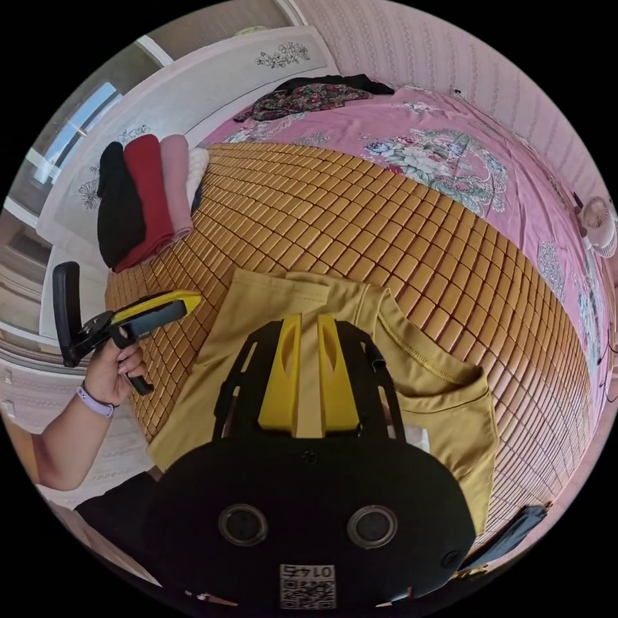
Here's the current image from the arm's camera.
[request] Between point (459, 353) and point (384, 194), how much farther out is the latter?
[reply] Roughly 6.9 cm
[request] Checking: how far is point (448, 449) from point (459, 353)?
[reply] Roughly 12.8 cm
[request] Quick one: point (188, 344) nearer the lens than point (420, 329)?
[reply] No
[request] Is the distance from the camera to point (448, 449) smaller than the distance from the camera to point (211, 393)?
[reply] Yes
